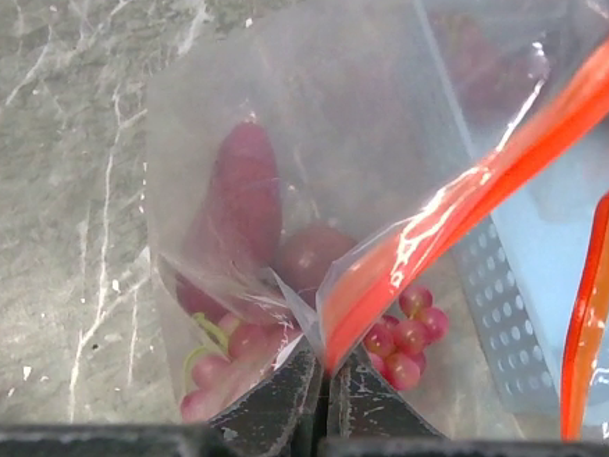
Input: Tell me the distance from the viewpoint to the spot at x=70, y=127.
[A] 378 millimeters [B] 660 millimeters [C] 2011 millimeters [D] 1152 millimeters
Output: A
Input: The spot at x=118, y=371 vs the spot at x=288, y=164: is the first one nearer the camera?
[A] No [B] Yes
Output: B
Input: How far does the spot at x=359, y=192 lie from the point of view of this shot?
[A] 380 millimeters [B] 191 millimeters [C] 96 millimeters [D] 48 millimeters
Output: A
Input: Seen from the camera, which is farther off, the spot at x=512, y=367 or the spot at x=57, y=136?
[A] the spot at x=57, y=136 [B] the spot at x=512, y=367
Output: A
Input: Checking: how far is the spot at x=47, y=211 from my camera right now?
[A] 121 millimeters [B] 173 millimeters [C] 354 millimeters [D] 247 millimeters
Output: C
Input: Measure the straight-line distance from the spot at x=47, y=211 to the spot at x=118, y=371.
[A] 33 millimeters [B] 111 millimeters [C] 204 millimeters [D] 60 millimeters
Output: B
